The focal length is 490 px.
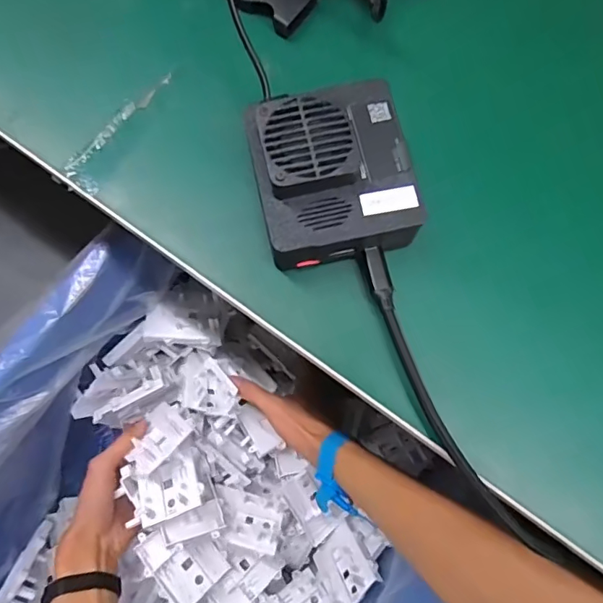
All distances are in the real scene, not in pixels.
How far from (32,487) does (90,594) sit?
8.81 inches

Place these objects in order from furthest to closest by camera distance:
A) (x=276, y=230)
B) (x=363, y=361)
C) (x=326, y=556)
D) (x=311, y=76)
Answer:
(x=326, y=556)
(x=311, y=76)
(x=363, y=361)
(x=276, y=230)

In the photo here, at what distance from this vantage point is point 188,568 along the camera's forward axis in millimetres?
497

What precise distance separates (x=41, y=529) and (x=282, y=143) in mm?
586

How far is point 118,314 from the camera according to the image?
1.614ft

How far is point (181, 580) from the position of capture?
19.33 inches

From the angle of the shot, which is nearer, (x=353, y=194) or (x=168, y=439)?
(x=353, y=194)

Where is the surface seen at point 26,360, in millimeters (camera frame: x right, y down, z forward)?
(-225, 48, 398)

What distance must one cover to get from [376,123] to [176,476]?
388 millimetres

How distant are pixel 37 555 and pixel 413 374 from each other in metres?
0.545

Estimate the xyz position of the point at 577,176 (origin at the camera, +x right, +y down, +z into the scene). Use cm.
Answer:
(30.1, -13.7, 53.6)

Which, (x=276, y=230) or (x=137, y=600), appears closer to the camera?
(x=276, y=230)

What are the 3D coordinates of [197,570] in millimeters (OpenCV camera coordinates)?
(-106, 273, 499)

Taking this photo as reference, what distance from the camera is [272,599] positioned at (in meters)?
0.528

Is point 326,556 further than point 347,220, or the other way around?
point 326,556

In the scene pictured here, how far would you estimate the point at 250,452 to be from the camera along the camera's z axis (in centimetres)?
54.3

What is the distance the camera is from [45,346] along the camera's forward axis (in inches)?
15.99

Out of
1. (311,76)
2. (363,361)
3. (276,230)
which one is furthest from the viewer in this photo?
(311,76)

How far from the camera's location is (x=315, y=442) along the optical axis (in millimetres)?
468

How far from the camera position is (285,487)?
21.19 inches

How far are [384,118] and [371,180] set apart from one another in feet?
0.107

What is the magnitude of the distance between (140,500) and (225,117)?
38.1cm

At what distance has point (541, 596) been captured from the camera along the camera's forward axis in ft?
0.919
